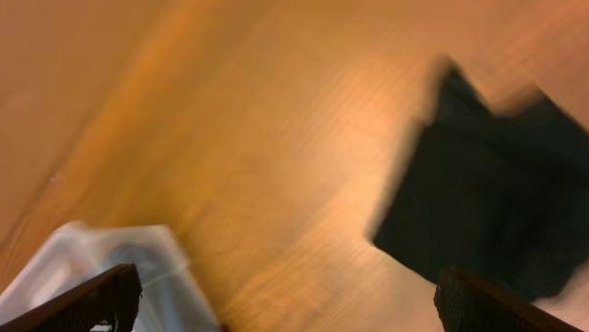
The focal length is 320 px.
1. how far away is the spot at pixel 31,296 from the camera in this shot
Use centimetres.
39.7 centimetres
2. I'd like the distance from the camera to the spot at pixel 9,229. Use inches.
23.2 inches
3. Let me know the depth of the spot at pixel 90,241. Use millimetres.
327 millimetres
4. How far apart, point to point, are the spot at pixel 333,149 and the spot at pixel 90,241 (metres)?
0.278 metres
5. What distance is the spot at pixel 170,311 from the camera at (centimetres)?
35.9 centimetres
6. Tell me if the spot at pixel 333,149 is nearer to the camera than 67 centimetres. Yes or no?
Yes
